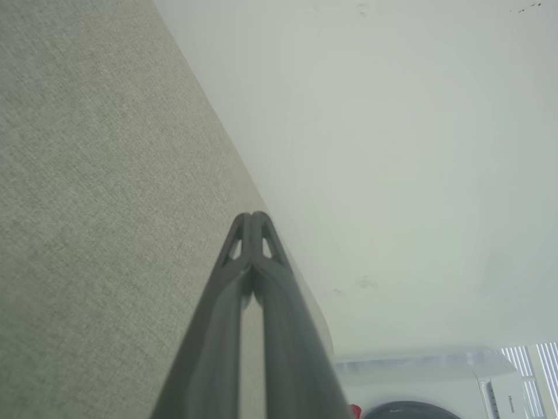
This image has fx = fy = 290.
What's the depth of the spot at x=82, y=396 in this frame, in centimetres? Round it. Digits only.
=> 14
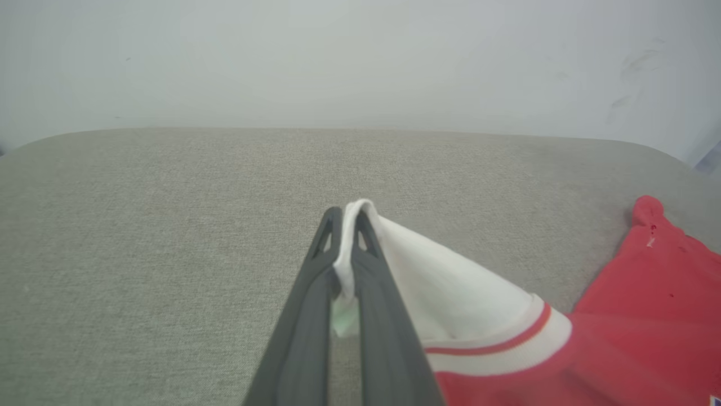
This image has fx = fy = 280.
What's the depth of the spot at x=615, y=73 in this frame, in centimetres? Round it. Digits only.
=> 60
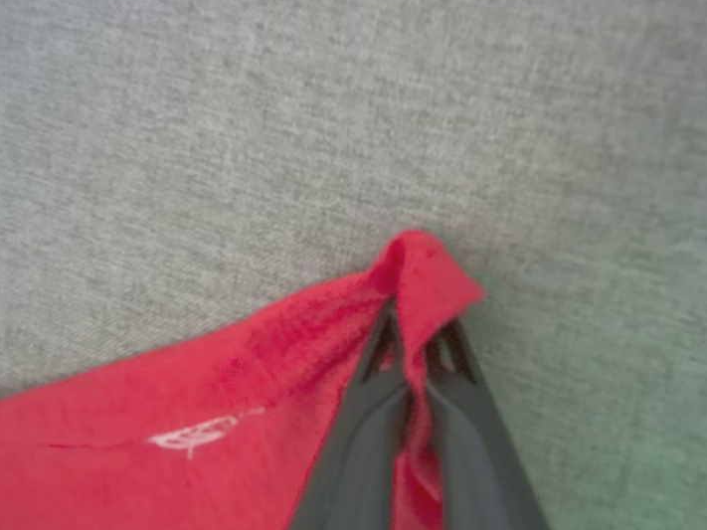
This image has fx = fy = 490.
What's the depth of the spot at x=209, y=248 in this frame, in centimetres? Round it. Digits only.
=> 10
